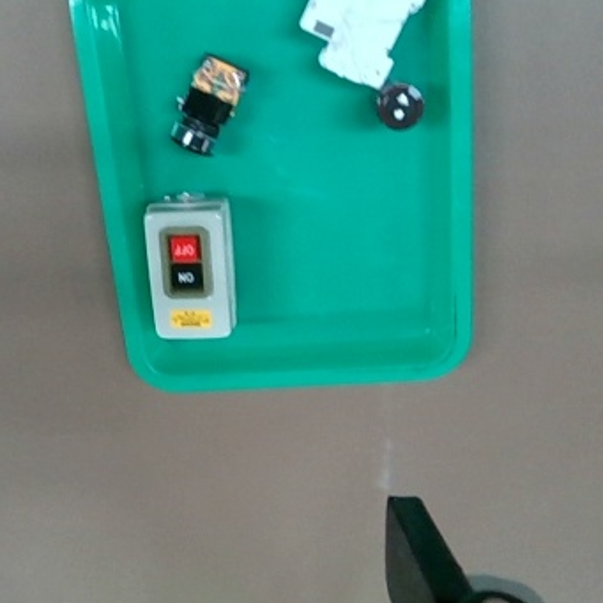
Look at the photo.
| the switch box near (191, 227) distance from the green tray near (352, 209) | 12.4 centimeters. |
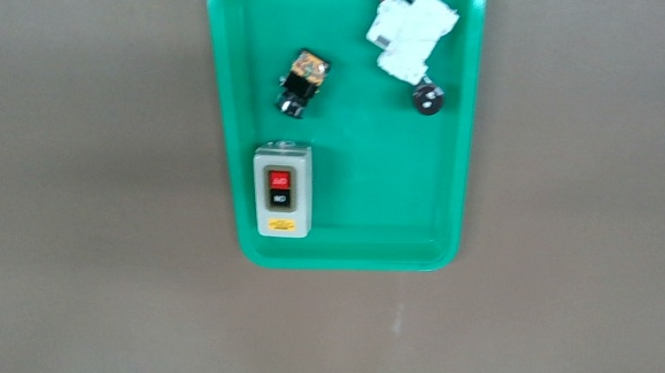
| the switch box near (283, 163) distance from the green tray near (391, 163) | 12.7 centimeters. |
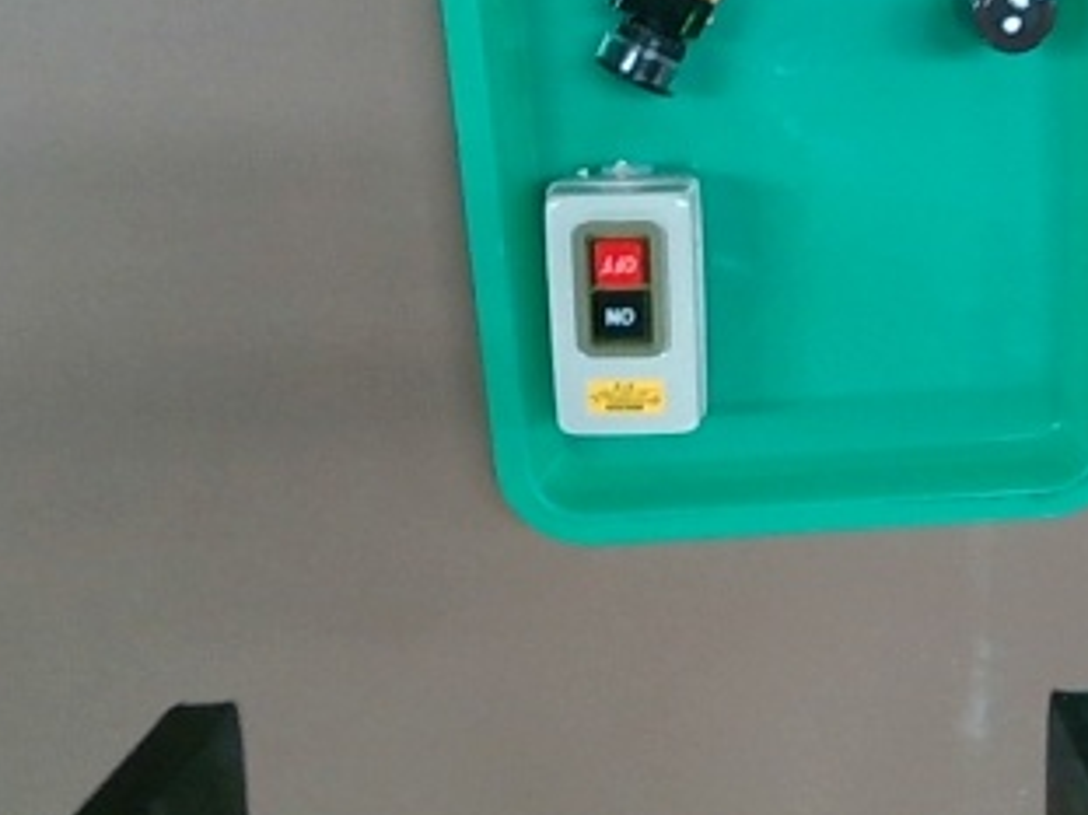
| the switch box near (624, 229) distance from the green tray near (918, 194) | 12.7 centimeters. |
